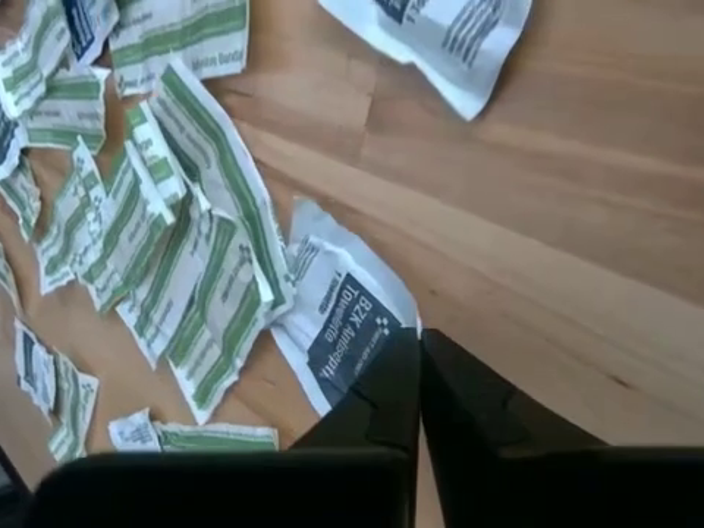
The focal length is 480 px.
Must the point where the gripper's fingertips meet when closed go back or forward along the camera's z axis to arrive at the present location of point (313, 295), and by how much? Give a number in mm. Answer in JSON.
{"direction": "forward", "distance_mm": 24}

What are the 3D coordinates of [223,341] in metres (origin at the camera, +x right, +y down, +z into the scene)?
(-0.044, 0.027, 0.166)

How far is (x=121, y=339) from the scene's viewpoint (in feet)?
0.713

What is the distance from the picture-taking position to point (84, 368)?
251mm

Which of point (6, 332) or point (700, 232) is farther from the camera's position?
point (6, 332)

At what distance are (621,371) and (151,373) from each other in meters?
0.181

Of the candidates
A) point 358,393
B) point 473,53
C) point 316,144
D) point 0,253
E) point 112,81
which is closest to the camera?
point 358,393

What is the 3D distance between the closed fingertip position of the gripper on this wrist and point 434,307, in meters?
0.009

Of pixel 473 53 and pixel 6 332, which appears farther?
pixel 6 332

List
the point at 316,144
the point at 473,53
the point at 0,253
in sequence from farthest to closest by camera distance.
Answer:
1. the point at 0,253
2. the point at 316,144
3. the point at 473,53

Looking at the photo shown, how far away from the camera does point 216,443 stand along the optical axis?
181 mm

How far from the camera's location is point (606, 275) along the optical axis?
86 millimetres

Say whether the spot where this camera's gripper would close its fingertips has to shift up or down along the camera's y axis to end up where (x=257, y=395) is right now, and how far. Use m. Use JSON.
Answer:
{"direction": "down", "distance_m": 0.025}

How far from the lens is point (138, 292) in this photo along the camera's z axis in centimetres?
19.6

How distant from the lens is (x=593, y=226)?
0.283 ft

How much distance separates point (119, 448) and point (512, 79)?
0.242 m

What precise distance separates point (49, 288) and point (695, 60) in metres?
0.279

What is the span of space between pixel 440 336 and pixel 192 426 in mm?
132

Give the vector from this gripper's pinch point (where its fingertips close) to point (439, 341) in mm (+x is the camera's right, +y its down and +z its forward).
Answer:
(1, -3, -13)

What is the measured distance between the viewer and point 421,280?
11.2cm

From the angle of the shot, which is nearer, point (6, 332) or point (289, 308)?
point (289, 308)

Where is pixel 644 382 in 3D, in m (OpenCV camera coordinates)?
(0.055, 0.022, 0.085)

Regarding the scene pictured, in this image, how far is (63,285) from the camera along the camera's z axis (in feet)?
0.816

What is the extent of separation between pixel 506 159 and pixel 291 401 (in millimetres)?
99

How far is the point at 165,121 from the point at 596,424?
0.157 metres

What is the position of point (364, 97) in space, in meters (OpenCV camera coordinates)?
(0.003, -0.040, 0.114)

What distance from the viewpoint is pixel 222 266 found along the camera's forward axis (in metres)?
0.158
